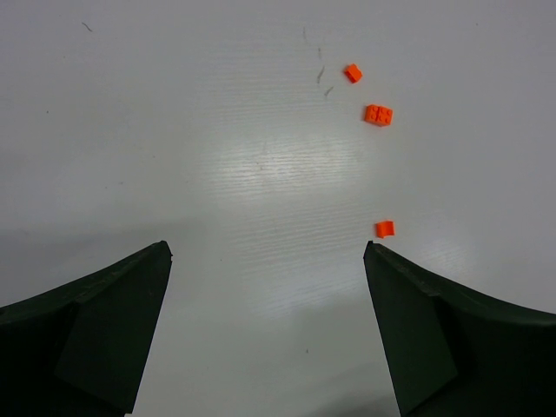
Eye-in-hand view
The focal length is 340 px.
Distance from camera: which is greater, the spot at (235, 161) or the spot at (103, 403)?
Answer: the spot at (235, 161)
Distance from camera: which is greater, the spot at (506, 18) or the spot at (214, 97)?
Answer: the spot at (506, 18)
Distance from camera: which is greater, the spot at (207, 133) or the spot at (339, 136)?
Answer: the spot at (339, 136)
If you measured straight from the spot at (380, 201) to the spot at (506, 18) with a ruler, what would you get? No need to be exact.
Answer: approximately 28 cm
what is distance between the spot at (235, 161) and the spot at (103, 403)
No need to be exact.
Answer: approximately 23 cm
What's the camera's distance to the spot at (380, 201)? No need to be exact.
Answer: approximately 36 cm
